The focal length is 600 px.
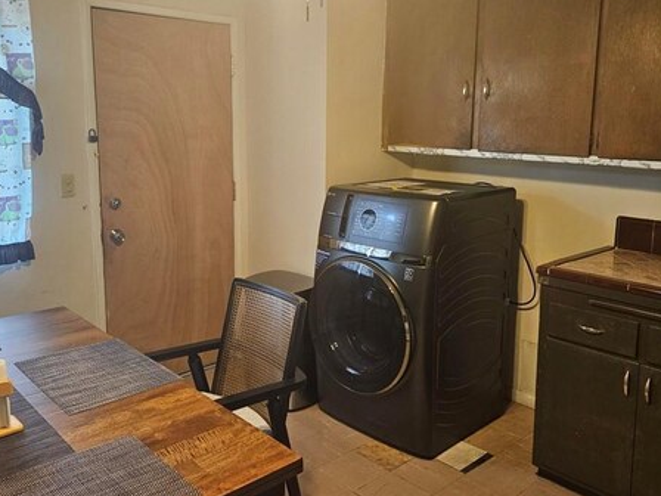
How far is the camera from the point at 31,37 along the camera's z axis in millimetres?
2605

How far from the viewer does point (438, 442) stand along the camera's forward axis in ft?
8.51

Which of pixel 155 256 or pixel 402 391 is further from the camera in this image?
pixel 155 256

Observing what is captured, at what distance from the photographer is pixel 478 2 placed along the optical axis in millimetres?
2634

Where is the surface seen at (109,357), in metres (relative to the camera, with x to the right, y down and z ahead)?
(-0.64, 0.32, 1.77)

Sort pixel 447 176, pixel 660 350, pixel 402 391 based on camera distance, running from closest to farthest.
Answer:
1. pixel 660 350
2. pixel 402 391
3. pixel 447 176

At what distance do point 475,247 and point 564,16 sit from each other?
996 mm

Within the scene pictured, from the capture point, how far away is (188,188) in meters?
3.28

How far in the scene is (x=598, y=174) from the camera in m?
2.64

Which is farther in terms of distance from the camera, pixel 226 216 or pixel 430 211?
pixel 226 216

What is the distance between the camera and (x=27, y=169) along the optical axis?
264cm

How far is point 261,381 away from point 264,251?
4.94ft

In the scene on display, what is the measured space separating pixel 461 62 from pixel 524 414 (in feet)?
5.62

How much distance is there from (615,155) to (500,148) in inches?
19.4

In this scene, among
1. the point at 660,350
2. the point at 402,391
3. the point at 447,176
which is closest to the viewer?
the point at 660,350

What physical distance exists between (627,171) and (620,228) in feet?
0.79

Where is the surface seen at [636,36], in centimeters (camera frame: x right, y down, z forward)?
(114, -79, 220)

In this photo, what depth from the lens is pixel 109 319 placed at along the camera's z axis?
3113 millimetres

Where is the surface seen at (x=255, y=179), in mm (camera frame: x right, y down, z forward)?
(-431, -399, 3452)

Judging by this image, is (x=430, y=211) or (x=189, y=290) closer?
(x=430, y=211)

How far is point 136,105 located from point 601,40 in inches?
85.3

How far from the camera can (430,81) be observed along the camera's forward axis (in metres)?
2.87

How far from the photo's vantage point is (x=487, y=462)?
2.57 meters
